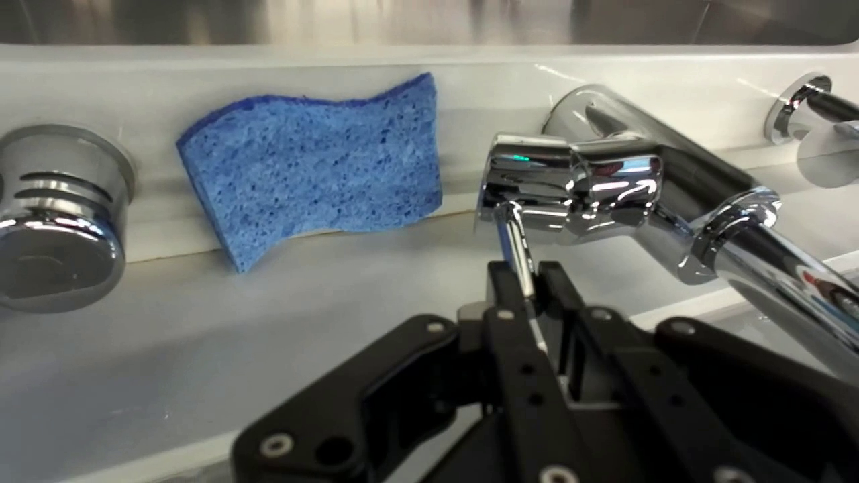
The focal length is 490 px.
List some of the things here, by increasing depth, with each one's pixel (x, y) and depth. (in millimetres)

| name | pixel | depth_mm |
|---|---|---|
| blue sponge | [266, 170] | 201 |
| chrome faucet | [600, 166] | 212 |
| chrome faucet | [826, 124] | 344 |

